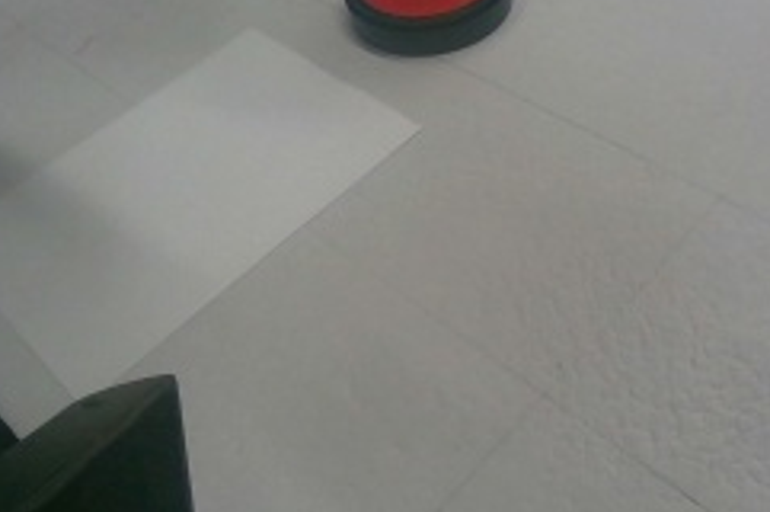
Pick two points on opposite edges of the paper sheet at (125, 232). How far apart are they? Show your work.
Physical size: about 14.7 cm
Edge pixels: (7, 326), (326, 75)
Size in the image = sqrt((326 - 7)^2 + (326 - 75)^2) = 406 px
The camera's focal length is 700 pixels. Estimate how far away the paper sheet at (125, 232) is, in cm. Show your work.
Distance = focal length * physical size / size in the image = 700 * 14.7 / 406 = 25.3 cm
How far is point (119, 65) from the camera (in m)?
0.292
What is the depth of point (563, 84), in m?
0.258
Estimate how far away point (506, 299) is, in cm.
21.2
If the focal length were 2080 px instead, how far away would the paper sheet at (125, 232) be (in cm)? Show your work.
Distance = focal length * physical size / size in the image = 2080 * 14.7 / 406 = 75.3 cm
